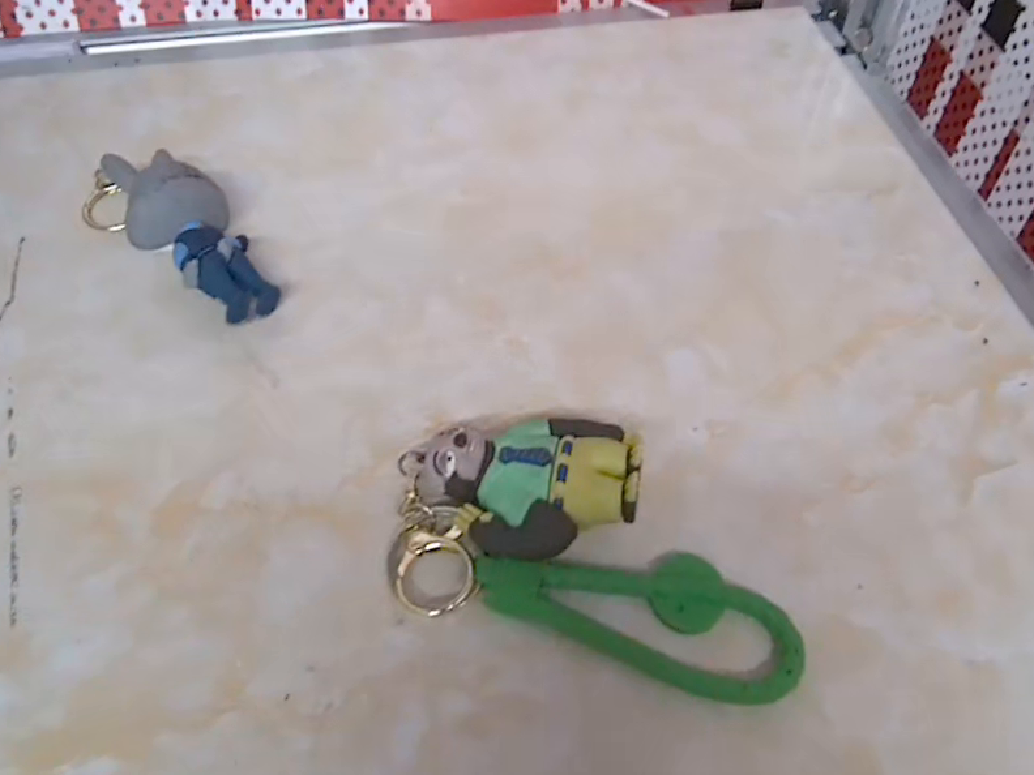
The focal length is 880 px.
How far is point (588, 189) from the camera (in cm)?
36.6
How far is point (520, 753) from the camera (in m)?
0.23
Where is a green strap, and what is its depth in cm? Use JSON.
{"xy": [684, 590], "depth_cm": 25.5}
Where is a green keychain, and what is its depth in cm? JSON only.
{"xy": [501, 492], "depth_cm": 25.5}
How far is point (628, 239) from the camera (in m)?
0.35
